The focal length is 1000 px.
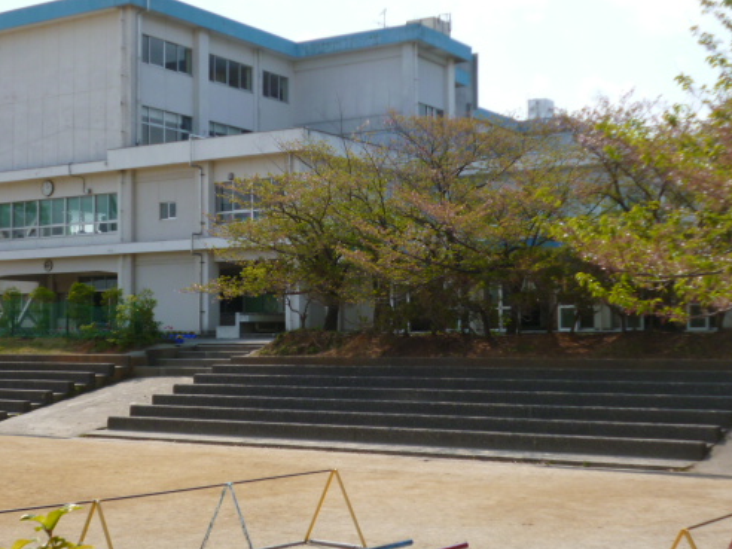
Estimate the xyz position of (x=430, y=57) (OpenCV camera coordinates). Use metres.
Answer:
(2.80, -9.41, 42.92)

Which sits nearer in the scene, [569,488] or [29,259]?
[569,488]

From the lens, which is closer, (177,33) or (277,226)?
(277,226)

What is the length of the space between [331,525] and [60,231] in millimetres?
30724

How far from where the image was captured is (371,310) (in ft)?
102

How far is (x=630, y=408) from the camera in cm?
1809

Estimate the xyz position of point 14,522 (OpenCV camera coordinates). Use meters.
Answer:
(-4.05, 2.86, 11.46)

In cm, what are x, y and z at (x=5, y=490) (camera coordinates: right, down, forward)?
(-508, 304, 1401)

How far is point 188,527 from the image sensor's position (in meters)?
11.0

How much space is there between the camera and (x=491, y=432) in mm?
18242

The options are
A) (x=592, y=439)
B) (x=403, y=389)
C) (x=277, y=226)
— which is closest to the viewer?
(x=592, y=439)

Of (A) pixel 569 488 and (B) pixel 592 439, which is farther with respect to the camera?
(B) pixel 592 439

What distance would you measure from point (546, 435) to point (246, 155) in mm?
18946

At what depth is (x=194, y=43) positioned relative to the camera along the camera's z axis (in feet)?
131

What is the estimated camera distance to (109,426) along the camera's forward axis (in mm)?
22546

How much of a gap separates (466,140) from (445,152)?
59cm

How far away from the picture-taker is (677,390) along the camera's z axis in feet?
61.2

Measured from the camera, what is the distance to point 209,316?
114 feet

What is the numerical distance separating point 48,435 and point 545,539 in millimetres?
15212

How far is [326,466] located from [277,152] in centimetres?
1840

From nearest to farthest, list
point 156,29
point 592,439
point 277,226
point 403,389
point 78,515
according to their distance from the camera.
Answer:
point 78,515 < point 592,439 < point 403,389 < point 277,226 < point 156,29

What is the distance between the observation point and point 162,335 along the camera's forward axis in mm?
31259

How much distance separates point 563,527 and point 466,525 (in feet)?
3.39
